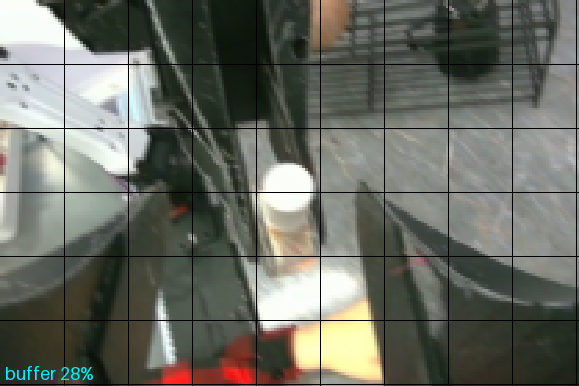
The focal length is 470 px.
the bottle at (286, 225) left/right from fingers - Right: 0.8 centimetres.
